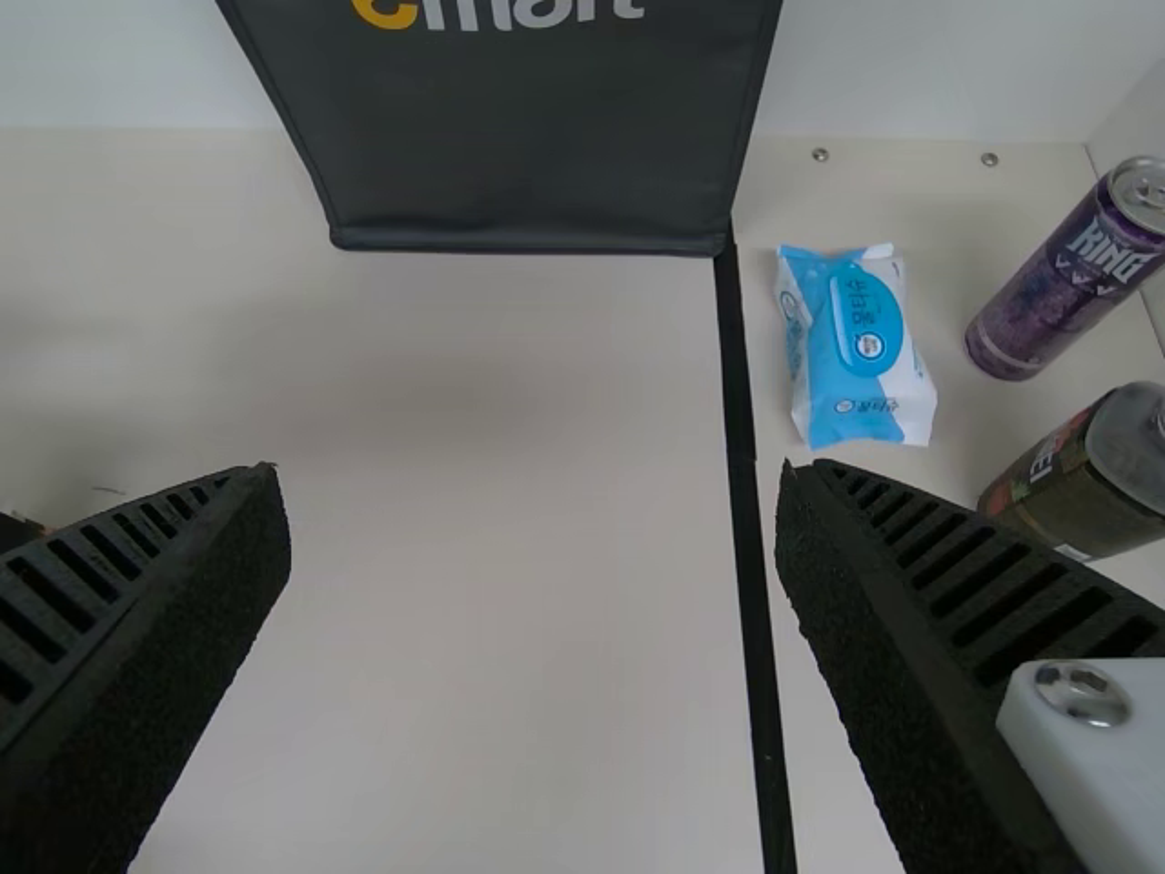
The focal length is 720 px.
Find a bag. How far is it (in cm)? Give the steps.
Pixel: (459, 126)
Edge pixels: (288, 127), (749, 127)
Apparent size = 749 - 288 = 461 px
Physical size ≈ 28.7 cm
Depth = focal length * physical size / apparent size = 720 * 28.7 / 461 = 44.8 cm
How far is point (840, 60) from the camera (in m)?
0.534
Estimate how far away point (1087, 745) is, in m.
0.057
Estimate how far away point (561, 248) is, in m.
0.534
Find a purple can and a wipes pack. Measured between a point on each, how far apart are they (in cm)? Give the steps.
Purple can: at (1105, 246), depth ≈ 37.9 cm
Wipes pack: at (863, 383), depth ≈ 43.9 cm
Gap in the image plane ≈ 12.8 cm
Depth gap = 43.9 - 37.9 = 6.0 cm
Straight-line distance = sqrt(gap in the image plane^2 + depth gap^2) = sqrt(12.8^2 + 6.0^2) = 14.1 cm
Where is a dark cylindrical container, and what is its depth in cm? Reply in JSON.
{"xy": [1082, 492], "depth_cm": 35.4}
